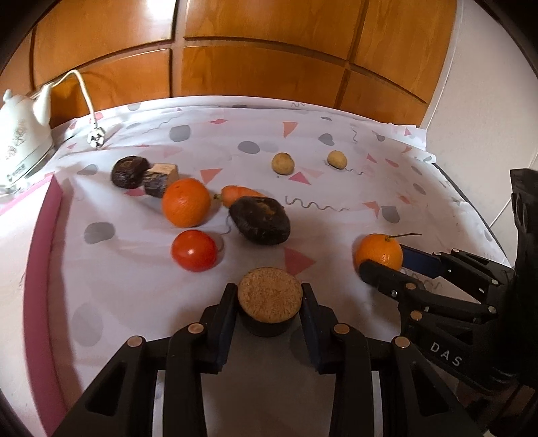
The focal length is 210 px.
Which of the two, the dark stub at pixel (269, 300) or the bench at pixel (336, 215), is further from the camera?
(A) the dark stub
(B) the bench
B
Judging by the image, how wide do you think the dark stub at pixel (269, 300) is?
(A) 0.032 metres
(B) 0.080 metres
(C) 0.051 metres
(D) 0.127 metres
A
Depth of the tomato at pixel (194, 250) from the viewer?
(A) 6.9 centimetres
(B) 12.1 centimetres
B
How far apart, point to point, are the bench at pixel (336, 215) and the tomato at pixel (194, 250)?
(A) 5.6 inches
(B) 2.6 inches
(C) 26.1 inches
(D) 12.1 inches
A
